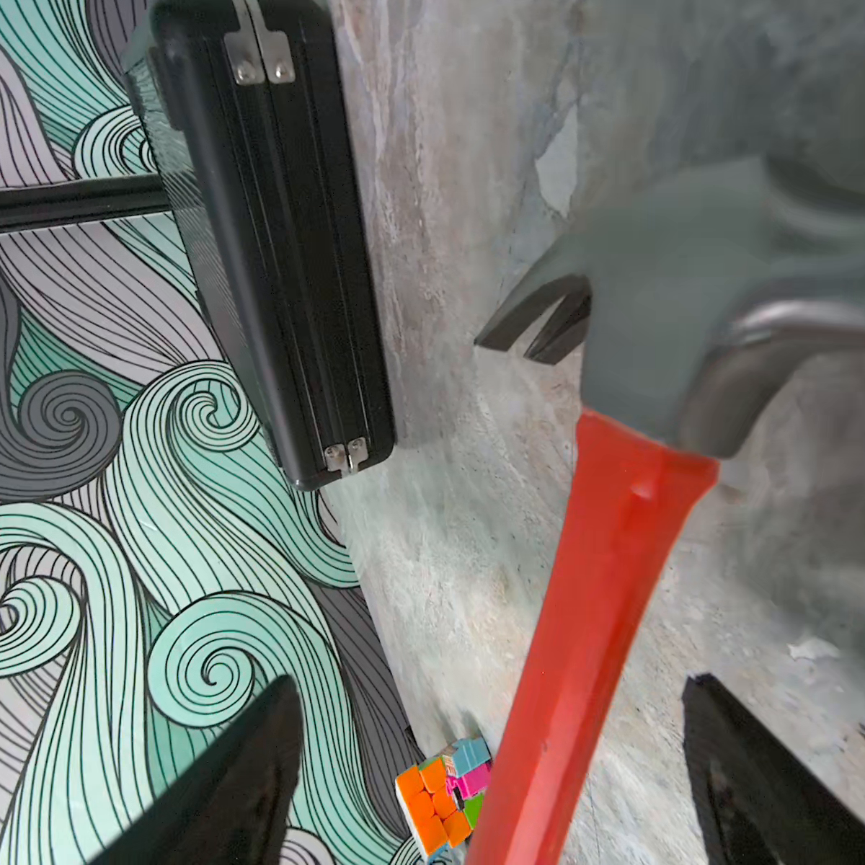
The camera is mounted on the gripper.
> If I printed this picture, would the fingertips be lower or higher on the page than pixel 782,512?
In the picture, the fingertips appear lower than pixel 782,512.
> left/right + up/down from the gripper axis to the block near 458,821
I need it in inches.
Shift 0.8 in left and 12.2 in down.
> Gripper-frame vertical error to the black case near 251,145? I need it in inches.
It's 3.7 in up.
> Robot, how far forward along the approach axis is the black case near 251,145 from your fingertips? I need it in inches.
Roughly 5.8 in.
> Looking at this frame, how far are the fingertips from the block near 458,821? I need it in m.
Estimated at 0.339 m.
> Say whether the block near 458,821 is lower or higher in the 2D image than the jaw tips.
The block near 458,821 is lower in the 2D image.
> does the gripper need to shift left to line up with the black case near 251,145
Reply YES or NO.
YES
